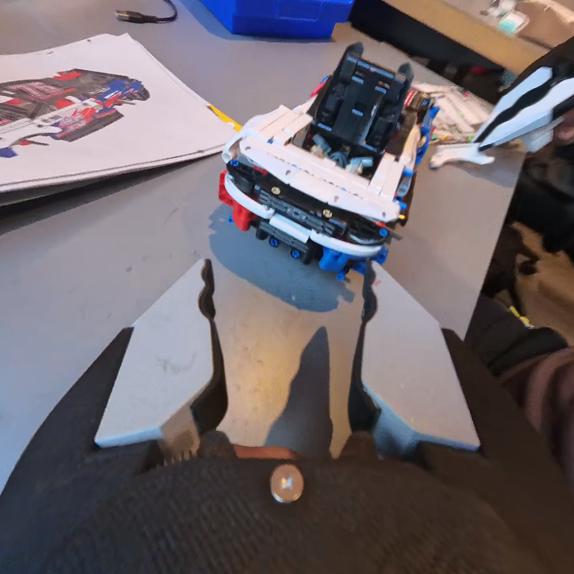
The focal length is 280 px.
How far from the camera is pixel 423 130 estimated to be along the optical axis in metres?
0.262

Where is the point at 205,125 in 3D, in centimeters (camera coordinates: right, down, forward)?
(-8.0, -15.8, 27.4)

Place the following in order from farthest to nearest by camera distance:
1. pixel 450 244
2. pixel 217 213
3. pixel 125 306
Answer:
pixel 450 244
pixel 217 213
pixel 125 306

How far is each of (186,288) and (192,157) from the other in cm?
17.9

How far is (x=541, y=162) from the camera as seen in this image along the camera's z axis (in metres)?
0.838

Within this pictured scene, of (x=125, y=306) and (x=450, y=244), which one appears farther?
(x=450, y=244)

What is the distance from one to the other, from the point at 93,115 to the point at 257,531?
1.030 ft

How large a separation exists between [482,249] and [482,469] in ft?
0.908

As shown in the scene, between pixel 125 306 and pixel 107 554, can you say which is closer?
pixel 107 554

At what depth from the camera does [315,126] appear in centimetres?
20.1

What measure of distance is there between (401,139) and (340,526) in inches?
9.15

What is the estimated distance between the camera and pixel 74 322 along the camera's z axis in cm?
15.8

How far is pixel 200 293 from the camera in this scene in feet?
0.343

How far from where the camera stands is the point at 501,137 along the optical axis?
313 mm

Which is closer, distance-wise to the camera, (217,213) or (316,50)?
(217,213)

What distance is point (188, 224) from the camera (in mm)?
210

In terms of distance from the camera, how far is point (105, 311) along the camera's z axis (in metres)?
0.165

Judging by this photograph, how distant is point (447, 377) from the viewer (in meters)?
0.073

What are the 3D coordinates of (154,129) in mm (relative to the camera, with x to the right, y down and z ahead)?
(-118, -140, 251)

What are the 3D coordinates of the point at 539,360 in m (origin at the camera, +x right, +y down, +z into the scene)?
(0.265, 0.076, 0.294)

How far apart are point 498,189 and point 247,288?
0.342 meters

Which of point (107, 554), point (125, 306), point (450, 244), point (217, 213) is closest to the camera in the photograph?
point (107, 554)

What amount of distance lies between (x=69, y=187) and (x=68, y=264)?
0.185 feet
